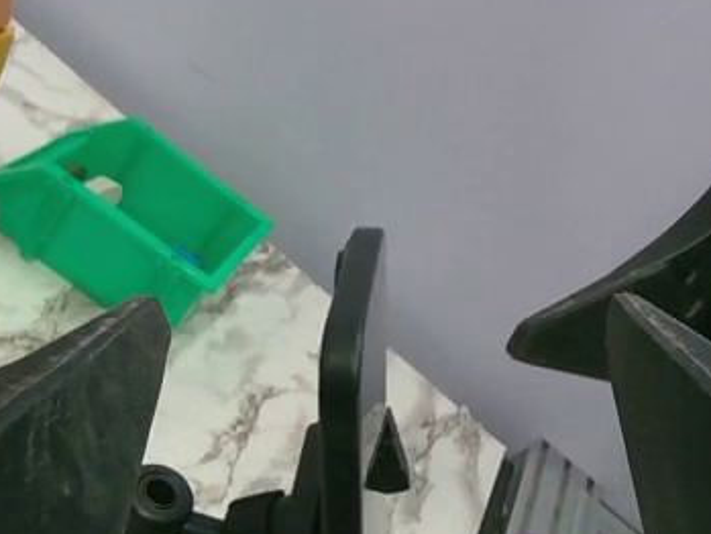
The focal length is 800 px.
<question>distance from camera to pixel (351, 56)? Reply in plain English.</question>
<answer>From the look of it, pixel (351, 56) is 71.3 cm from the camera.</answer>
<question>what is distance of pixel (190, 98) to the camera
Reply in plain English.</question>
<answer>Pixel (190, 98) appears at a camera distance of 79.1 cm.</answer>
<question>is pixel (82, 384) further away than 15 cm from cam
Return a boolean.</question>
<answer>false</answer>
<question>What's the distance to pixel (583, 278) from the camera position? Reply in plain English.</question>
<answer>Pixel (583, 278) sits 71.2 cm from the camera.</answer>
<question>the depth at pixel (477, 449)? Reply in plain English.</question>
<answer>From the lens, pixel (477, 449) is about 74.3 cm away.</answer>
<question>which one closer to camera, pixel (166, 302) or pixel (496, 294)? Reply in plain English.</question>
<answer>Between pixel (496, 294) and pixel (166, 302), the nearer to the camera turns out to be pixel (166, 302).</answer>
